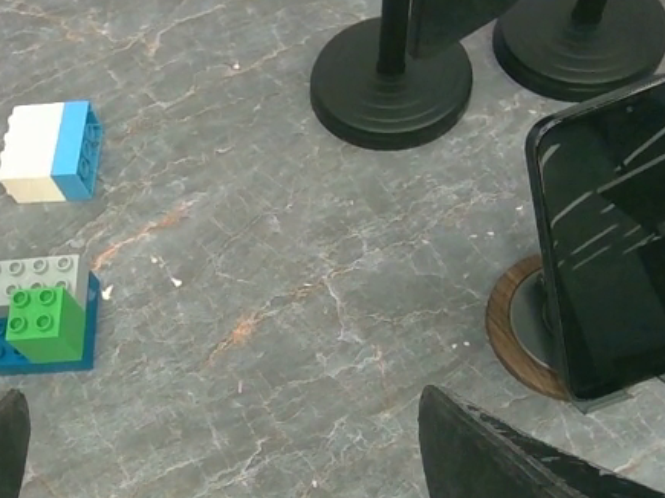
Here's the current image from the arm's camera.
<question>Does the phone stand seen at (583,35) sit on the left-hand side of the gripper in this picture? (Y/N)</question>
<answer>N</answer>
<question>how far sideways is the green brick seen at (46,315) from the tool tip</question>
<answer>left by 10.3 centimetres</answer>
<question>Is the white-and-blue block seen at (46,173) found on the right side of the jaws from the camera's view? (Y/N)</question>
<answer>N</answer>
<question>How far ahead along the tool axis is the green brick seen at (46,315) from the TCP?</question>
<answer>16.0 centimetres</answer>
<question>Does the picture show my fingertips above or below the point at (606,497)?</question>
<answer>above</answer>
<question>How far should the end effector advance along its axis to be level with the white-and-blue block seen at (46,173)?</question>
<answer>28.5 centimetres</answer>
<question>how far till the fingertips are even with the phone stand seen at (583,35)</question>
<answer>35.0 centimetres</answer>
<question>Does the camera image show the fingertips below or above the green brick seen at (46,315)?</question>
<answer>below</answer>
